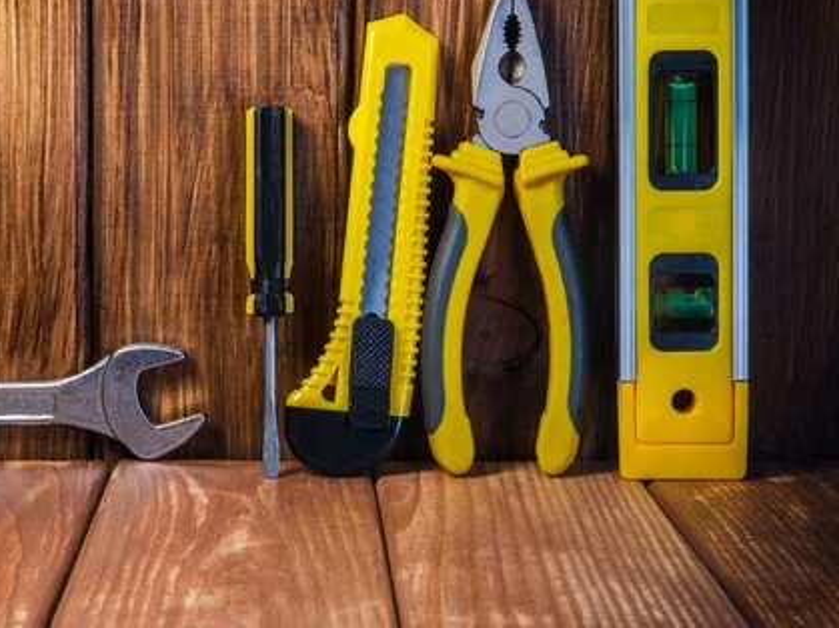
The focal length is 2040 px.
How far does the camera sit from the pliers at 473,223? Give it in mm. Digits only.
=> 727
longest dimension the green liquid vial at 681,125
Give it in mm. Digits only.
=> 36
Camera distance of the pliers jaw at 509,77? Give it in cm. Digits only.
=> 73.4
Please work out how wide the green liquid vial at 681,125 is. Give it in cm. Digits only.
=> 1.1
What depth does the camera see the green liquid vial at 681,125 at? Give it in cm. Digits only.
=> 73.8
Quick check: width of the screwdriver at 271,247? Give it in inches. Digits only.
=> 0.6
